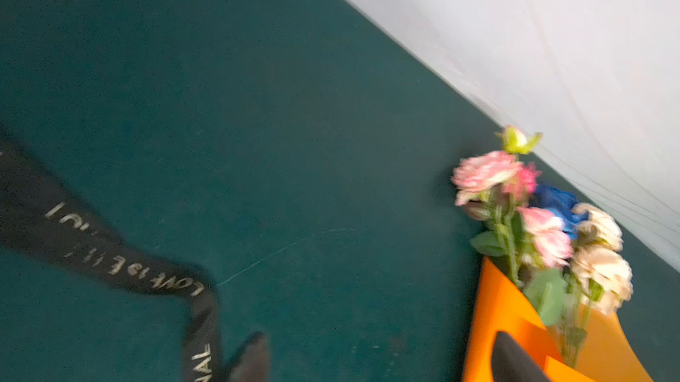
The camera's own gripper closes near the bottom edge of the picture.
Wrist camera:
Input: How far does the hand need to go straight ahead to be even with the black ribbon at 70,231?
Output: 12.1 centimeters.
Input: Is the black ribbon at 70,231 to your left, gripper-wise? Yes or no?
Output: Yes.
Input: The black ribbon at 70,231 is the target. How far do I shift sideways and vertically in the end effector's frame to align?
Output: 20.8 centimeters left, then 4.5 centimeters down.
